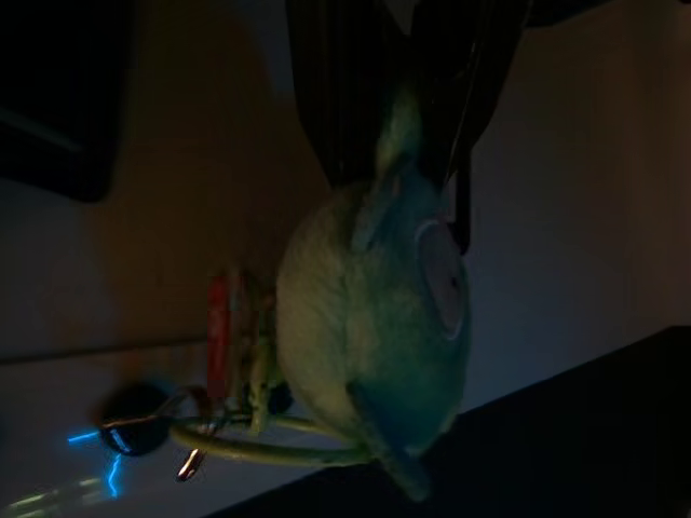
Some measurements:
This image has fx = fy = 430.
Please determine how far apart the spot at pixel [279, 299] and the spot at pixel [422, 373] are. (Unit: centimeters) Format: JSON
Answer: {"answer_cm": 2.6}
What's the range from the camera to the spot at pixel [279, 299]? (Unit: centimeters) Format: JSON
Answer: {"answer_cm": 7.2}
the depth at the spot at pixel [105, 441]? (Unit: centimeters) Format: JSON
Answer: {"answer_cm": 11.2}
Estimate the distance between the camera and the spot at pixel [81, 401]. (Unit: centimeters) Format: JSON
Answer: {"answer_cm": 10.9}
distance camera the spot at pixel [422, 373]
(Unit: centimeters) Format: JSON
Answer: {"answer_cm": 6.8}
